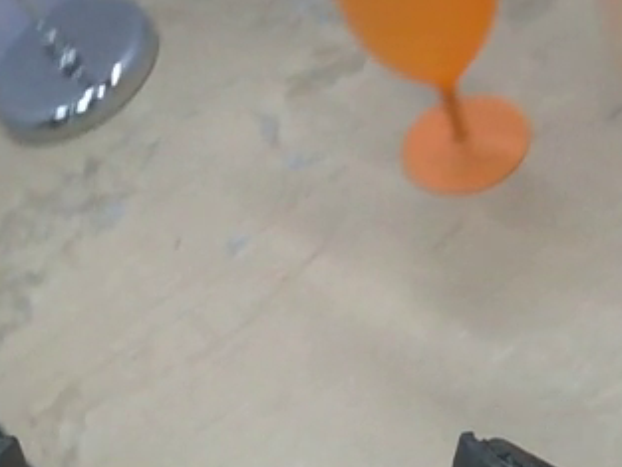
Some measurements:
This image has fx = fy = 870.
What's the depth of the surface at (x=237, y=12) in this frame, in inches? Approximately 26.5 inches.
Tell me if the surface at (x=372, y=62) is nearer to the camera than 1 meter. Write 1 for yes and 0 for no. 1
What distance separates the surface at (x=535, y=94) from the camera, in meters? That's 0.526 meters.
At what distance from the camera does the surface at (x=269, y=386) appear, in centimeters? The camera is 46.7 centimeters from the surface at (x=269, y=386).
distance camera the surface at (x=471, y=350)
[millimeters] About 441 millimeters.
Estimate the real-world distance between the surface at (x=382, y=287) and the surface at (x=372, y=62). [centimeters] Close to 18.0 centimeters.
